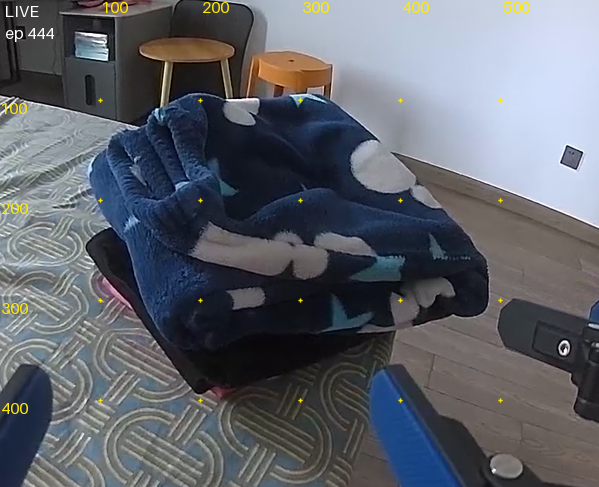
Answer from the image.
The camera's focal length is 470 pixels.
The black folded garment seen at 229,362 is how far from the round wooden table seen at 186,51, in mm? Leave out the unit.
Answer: 1766
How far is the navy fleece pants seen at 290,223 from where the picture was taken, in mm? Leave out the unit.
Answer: 284
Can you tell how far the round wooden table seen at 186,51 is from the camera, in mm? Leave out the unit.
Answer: 1775
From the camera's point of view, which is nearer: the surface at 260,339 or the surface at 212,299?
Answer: surface at 212,299
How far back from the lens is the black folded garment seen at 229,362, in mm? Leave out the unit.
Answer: 287
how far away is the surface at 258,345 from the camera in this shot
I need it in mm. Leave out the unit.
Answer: 298
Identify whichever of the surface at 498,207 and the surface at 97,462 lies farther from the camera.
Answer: surface at 498,207
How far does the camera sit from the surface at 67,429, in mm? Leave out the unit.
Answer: 266
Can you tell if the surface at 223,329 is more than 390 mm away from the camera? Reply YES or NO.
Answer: NO
